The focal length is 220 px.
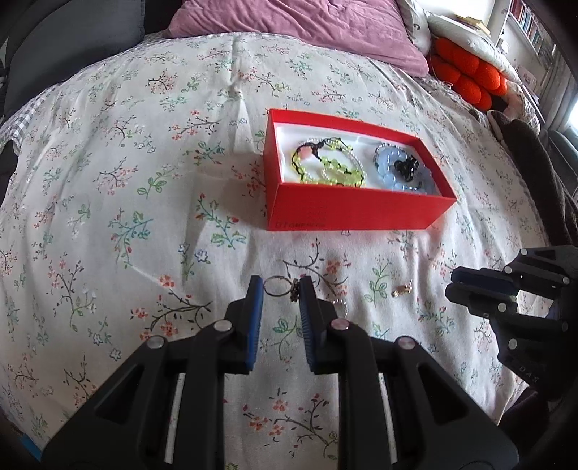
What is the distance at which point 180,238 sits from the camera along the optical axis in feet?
0.516

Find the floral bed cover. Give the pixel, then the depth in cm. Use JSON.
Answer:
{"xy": [108, 203], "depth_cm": 16.1}

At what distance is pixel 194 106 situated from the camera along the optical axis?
23.9 cm

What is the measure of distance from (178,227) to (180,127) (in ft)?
0.437

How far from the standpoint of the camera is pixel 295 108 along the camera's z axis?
0.873ft

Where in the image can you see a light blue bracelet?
(397, 181)

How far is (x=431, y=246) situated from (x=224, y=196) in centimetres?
21.2

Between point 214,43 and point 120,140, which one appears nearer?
point 120,140

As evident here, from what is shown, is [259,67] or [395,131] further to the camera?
[259,67]

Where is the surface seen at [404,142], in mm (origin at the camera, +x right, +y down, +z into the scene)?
(143, -97, 213)

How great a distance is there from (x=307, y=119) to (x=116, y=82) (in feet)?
1.171

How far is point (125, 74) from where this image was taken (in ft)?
0.839

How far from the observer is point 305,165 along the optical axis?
16.4cm

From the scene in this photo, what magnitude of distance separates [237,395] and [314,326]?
86mm

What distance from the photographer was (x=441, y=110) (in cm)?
34.5

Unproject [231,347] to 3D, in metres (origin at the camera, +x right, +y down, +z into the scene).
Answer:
(-0.017, 0.043, 0.070)

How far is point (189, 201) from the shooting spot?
172 millimetres

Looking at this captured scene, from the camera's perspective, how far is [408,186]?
188 mm

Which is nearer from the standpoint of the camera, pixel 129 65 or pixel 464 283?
pixel 464 283

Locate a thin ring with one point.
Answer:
[275, 287]
